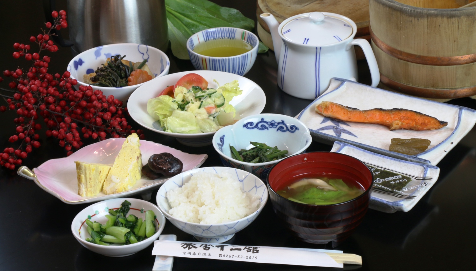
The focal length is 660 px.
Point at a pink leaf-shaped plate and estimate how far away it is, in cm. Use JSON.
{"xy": [101, 153], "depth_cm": 78.2}
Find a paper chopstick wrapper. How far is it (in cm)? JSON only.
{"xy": [249, 253], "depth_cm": 63.6}
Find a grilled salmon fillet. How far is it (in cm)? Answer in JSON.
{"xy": [381, 117], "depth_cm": 82.9}
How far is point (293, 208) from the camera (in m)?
0.627
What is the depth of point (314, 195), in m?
0.665
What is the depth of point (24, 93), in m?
0.795
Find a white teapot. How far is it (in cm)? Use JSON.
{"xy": [316, 52], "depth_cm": 86.8}
